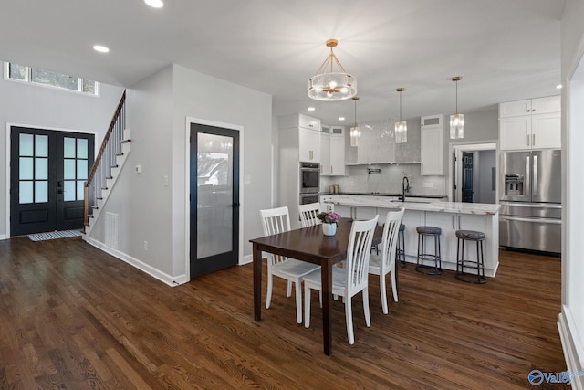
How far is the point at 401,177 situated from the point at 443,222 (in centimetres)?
302

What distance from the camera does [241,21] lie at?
2.64 meters

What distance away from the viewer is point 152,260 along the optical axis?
4051 mm

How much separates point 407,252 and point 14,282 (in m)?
5.19

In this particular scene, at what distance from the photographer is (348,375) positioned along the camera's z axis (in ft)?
6.62

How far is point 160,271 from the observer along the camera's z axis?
391 cm

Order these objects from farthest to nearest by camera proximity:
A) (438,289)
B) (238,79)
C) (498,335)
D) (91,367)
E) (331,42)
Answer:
(238,79) → (438,289) → (331,42) → (498,335) → (91,367)

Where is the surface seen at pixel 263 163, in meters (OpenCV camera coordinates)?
(-0.46, -0.51, 4.85)

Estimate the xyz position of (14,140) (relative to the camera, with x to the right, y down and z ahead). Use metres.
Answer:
(-5.63, -1.11, 6.20)

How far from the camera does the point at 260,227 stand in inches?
194

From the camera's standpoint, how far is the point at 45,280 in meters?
3.80

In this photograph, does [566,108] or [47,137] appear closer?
[566,108]

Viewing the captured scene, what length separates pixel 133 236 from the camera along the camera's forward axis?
4.45 meters

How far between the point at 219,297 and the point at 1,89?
649 centimetres

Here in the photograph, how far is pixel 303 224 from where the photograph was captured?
3.70 m

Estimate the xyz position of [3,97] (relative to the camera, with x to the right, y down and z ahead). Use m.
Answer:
(-5.74, -1.94, 6.07)

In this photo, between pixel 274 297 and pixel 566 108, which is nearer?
pixel 566 108

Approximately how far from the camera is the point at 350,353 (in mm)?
2268

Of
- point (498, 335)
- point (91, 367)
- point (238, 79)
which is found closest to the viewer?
point (91, 367)

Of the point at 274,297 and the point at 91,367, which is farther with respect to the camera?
the point at 274,297

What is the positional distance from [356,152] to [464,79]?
3.45 meters

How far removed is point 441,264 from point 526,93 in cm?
304

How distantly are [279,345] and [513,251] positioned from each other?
15.8ft
